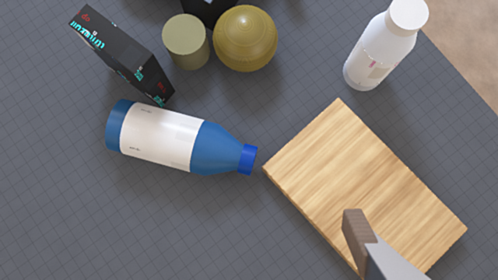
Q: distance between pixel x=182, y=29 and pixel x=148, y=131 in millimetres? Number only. 110
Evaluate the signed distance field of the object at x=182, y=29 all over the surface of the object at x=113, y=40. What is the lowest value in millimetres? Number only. 23
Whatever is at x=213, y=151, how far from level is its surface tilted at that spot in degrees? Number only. 28
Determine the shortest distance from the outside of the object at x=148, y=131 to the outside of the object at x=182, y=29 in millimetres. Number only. 55
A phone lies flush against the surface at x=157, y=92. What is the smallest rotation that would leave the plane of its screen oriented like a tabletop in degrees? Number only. 90
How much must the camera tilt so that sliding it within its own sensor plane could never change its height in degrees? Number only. 11
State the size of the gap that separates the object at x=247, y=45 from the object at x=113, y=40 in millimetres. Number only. 56
